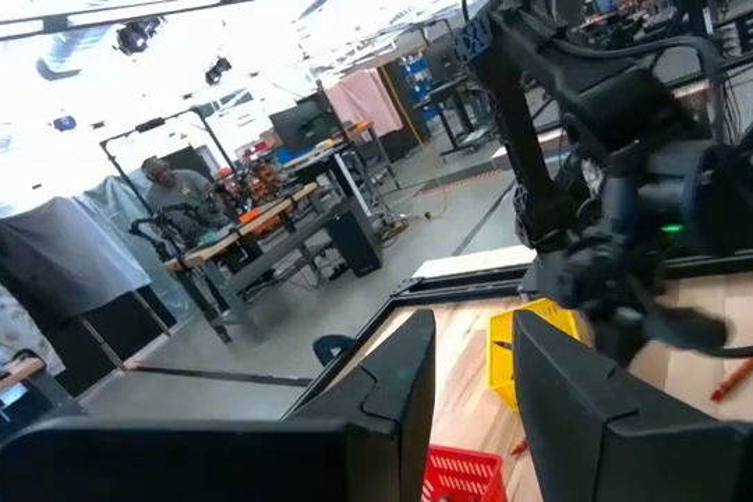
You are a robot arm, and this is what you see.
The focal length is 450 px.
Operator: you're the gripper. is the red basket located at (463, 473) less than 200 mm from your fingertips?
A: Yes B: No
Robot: B
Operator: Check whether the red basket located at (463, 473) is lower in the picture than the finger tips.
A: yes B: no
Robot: A
